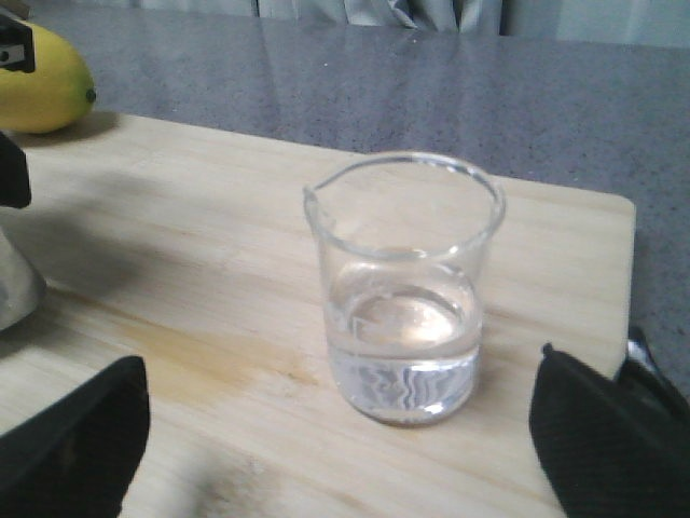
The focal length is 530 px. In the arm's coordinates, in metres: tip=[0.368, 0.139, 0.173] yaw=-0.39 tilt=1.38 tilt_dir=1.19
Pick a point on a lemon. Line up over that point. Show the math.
Lemon: pixel (41, 101)
Going straight down, the gripper lands at: (360, 476)
Error right in the image ~ -0.169 m
Error up in the image ~ 0.216 m
Image right, in the arm's axes = (cos(yaw), sin(yaw)) = (cos(-0.39), sin(-0.39)) = (0.925, -0.380)
Image up, in the arm's axes = (-sin(yaw), cos(yaw)) = (0.380, 0.925)
Move = error right * image right + error up * image up = -0.169 * (0.925, -0.380) + 0.216 * (0.380, 0.925) = (-0.074, 0.264) m
New position = tip + move = (0.368, 0.139) + (-0.074, 0.264) = (0.294, 0.403) m
Length of the move = sqrt((-0.074)**2 + 0.264**2) = 0.274 m
Lined up to begin with (within 0.02 m)? 0.274 >= 0.02, so no
